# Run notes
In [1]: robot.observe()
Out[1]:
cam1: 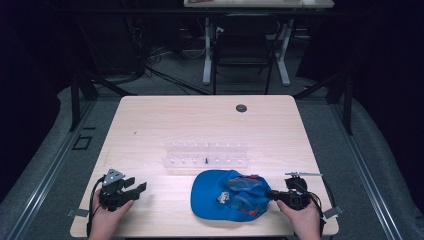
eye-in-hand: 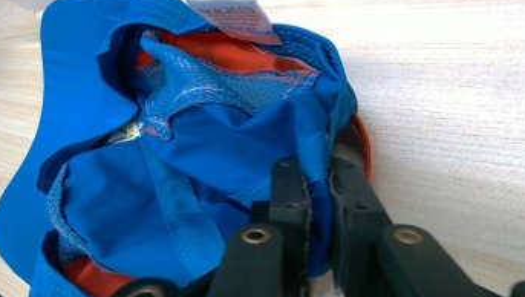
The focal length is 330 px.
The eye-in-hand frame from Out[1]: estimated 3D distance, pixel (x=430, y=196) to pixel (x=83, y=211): 13.7 cm.
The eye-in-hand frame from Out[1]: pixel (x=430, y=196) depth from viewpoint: 12.0 cm.
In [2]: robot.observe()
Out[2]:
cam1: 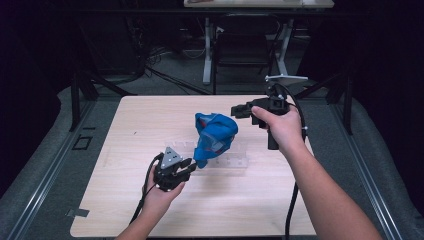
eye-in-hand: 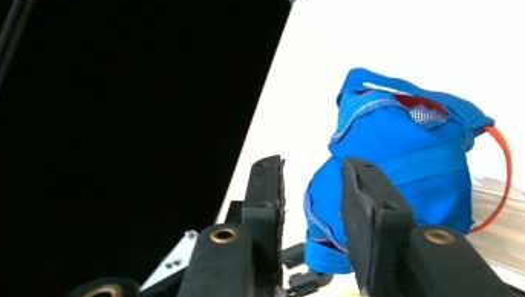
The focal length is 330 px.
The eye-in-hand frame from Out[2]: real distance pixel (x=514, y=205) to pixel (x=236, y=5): 111.6 cm.
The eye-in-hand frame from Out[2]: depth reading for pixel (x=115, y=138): 109.7 cm.
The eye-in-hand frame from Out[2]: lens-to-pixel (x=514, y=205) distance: 28.4 cm.
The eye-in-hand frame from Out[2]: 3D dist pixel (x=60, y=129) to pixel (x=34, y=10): 32.3 cm.
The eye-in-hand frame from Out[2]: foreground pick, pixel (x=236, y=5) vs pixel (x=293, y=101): Pixel (x=293, y=101).
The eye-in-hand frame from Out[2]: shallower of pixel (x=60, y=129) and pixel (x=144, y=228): Pixel (x=60, y=129).
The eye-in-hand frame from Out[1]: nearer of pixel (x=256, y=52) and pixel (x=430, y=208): Pixel (x=430, y=208).
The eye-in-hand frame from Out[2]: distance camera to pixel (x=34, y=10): 93.1 cm.
